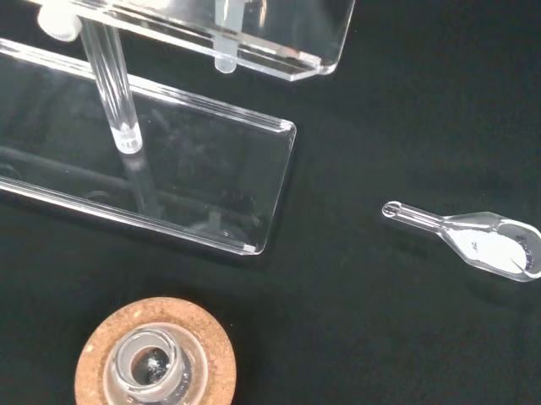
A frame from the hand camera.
- point (x=147, y=215) depth (from camera): 31 centimetres
- point (x=444, y=330) depth estimate: 31 centimetres
- point (x=279, y=109) depth from viewpoint: 35 centimetres
- nearer item, point (x=84, y=129) vs point (x=286, y=29): point (x=286, y=29)
- point (x=400, y=356) camera distance: 30 centimetres
- estimated depth of point (x=485, y=369): 31 centimetres
